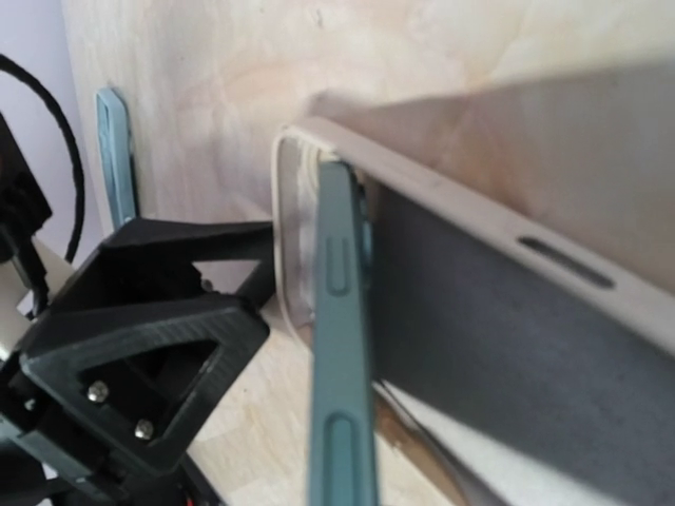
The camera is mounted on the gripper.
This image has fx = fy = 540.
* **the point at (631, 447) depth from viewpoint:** 0.083 m
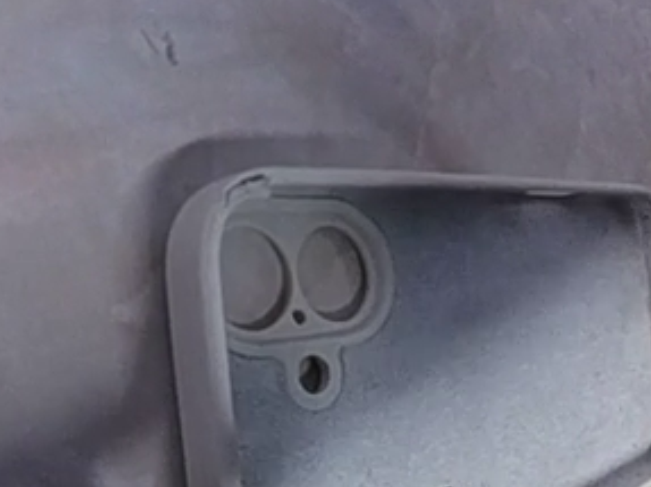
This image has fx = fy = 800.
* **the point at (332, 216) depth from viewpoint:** 0.141 m
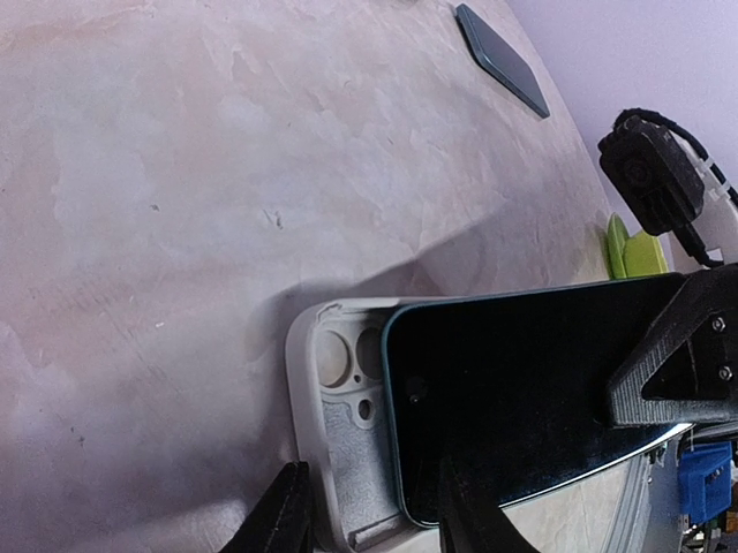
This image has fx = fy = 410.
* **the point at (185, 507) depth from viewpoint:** 0.076 m
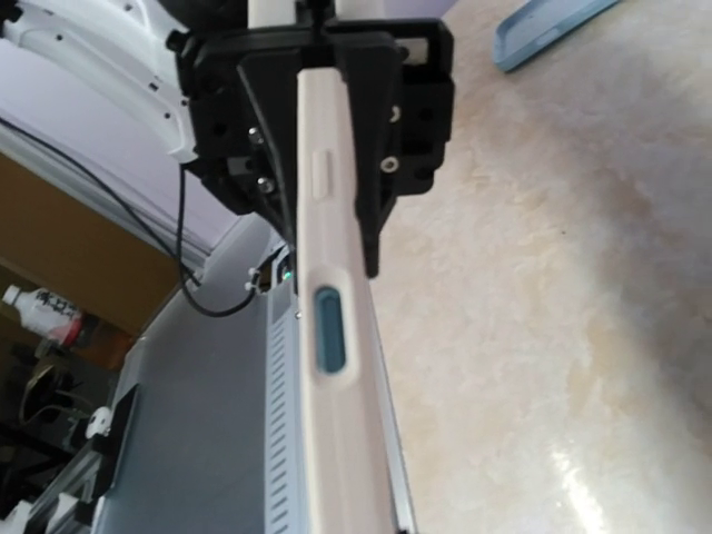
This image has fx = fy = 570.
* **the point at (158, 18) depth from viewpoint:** 0.313 m
